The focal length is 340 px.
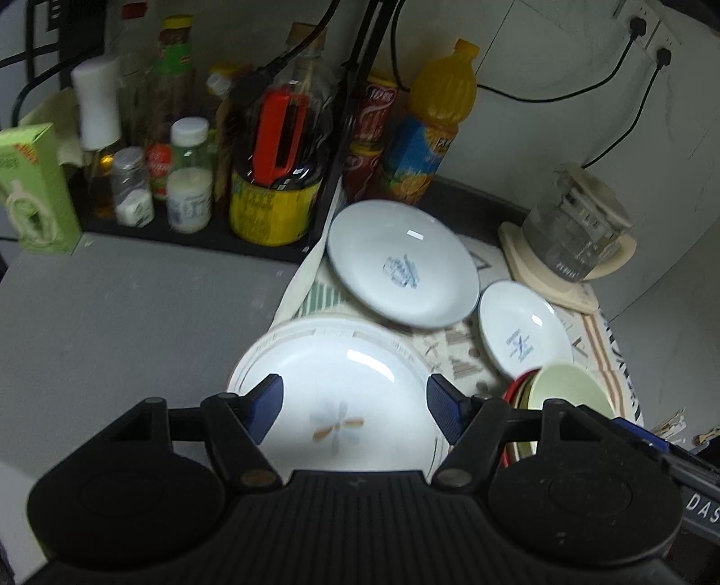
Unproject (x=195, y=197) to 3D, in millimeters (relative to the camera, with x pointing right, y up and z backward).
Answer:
(-174, 111, -320)

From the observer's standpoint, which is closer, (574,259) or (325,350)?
(325,350)

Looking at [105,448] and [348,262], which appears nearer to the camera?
[105,448]

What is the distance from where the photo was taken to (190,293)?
324mm

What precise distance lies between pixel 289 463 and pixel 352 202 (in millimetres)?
368

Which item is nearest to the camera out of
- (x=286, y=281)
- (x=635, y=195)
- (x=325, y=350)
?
(x=325, y=350)

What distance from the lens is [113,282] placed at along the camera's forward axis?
0.978 ft

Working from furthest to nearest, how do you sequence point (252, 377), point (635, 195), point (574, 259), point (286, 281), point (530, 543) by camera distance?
point (635, 195), point (574, 259), point (286, 281), point (252, 377), point (530, 543)

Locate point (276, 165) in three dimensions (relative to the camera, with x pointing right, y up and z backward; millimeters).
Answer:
(-77, 129, -296)

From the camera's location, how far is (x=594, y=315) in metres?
0.53

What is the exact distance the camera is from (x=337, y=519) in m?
0.05

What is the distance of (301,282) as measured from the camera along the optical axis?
13.30 inches

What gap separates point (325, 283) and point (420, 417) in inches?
7.07

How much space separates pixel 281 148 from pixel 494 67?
0.34 m

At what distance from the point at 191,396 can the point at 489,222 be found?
0.53 metres

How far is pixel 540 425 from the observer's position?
0.09m

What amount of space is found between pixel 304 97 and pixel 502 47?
0.32m

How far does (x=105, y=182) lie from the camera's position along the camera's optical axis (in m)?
0.29

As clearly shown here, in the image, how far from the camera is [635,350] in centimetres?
84.7

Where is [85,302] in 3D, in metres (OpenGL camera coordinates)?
(-0.293, -0.002, -0.273)

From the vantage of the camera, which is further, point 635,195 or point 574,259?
point 635,195

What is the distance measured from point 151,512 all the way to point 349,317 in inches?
11.35

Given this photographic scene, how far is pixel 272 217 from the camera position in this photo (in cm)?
32.7
